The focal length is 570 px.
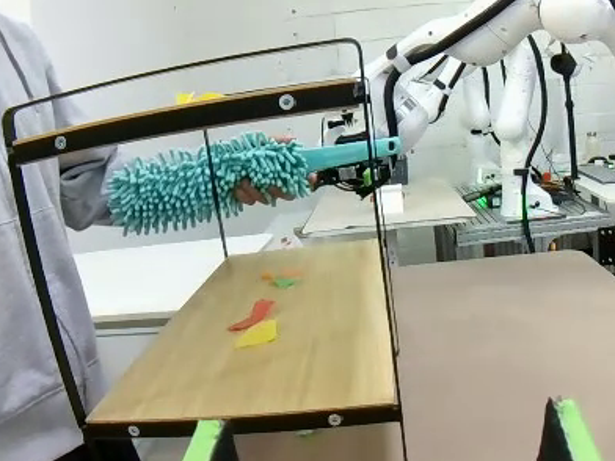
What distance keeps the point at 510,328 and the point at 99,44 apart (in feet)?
7.29

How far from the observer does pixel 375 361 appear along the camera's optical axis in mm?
364

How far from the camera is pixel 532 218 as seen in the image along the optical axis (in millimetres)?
1997

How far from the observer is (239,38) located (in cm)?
344.6

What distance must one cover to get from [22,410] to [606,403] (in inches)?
23.89

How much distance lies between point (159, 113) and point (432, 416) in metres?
0.44

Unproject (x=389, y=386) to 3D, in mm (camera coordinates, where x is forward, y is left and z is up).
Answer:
(330, -49, -93)

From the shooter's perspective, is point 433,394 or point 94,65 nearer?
point 433,394

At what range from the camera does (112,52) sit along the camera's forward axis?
2.47m

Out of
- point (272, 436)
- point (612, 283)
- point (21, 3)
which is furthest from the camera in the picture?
point (21, 3)

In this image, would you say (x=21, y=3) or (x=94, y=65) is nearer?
(x=21, y=3)

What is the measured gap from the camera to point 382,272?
0.56 meters

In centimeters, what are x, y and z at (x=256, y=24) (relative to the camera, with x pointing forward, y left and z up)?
(342.3, 33.1, 129.7)

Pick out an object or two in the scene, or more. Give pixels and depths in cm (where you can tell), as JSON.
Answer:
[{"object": "shelf", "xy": [250, 355], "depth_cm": 40.7}, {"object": "duster", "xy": [195, 182]}]

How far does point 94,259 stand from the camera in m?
1.58

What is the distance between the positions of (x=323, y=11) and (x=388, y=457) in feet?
10.74

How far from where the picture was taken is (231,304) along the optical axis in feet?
1.72

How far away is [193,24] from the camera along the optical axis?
3441 mm
